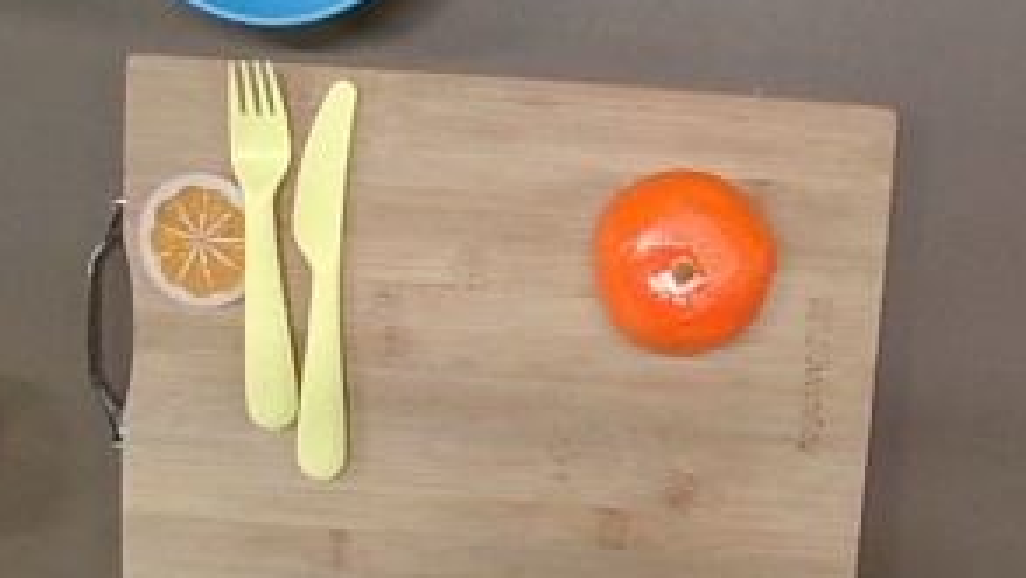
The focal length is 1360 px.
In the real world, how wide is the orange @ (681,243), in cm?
7.1

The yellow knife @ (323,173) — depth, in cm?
58.2

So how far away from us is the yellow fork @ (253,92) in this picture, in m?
0.576

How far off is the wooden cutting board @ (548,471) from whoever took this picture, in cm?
60.2

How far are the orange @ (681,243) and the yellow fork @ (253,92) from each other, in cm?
19.9

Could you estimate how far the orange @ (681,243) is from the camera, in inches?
21.0

